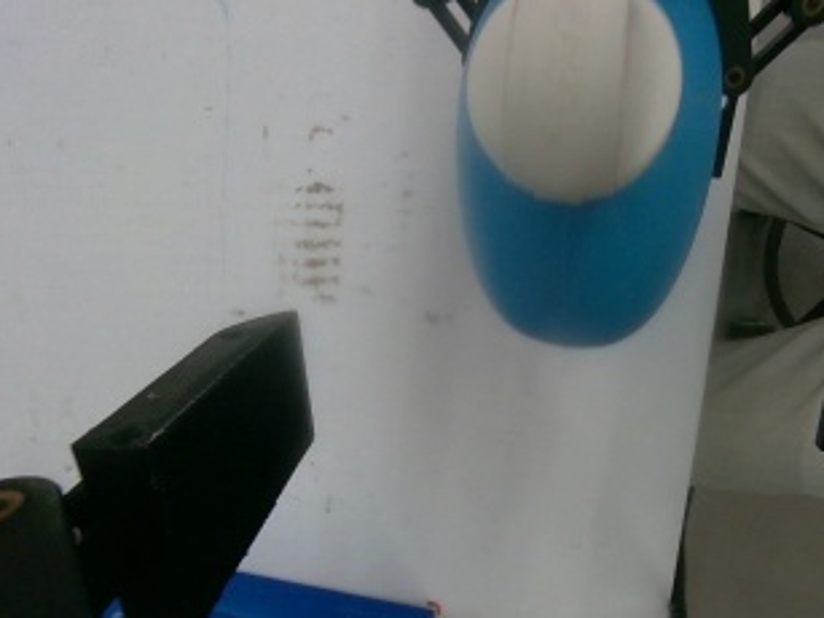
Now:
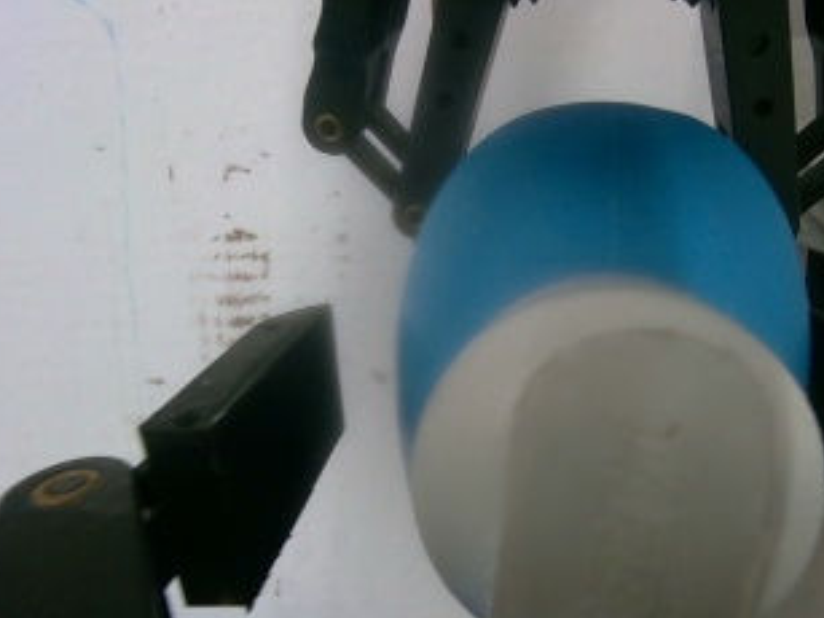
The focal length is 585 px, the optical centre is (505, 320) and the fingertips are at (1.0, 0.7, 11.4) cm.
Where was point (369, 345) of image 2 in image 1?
[423, 286]
